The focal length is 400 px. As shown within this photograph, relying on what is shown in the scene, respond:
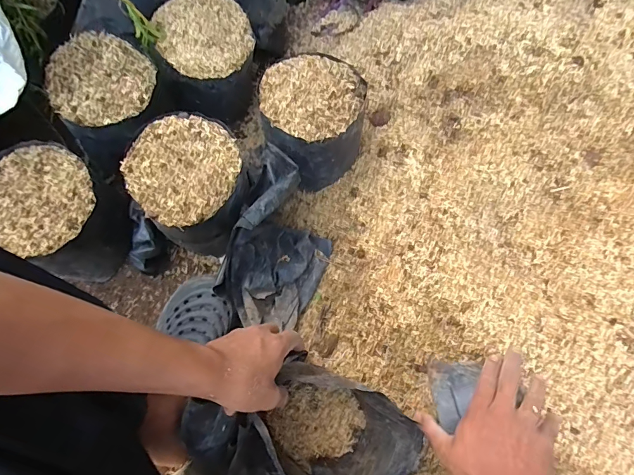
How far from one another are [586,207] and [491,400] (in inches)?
16.86

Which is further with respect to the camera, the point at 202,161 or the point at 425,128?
the point at 425,128

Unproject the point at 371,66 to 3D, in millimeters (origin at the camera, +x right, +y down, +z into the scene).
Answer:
(99, -318, 767)

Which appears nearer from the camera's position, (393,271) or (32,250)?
(32,250)

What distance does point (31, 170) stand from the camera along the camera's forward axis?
540 millimetres

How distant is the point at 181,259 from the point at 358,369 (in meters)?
0.344

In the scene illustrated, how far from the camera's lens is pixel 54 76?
0.575m

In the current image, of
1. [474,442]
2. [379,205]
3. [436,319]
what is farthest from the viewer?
[379,205]

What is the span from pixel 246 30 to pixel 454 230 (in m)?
0.463

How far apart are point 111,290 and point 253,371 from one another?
404 millimetres

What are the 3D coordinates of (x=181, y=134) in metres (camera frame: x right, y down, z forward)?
(-0.190, -0.143, 0.556)

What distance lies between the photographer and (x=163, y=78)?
0.654m

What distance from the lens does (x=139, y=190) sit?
524 millimetres

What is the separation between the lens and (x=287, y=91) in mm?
611

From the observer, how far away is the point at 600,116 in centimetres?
73.7

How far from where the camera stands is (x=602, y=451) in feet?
2.018

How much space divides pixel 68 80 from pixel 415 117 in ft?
1.840

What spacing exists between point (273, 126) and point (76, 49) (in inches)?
12.57

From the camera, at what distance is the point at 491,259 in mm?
676

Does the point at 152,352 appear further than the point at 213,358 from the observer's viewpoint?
No

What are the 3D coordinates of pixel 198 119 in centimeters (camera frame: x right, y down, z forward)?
(-17.0, -16.6, 57.0)

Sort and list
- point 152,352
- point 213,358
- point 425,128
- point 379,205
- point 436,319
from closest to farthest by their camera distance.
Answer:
point 152,352 < point 213,358 < point 436,319 < point 379,205 < point 425,128

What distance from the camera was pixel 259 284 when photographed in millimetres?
587
